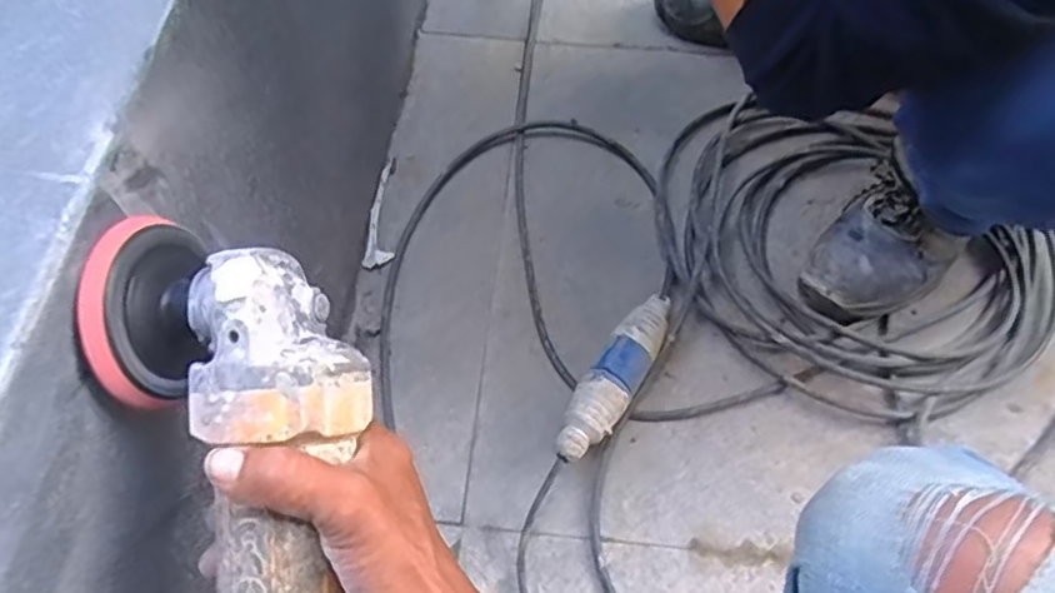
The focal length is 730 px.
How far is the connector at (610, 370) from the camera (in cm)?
69.3
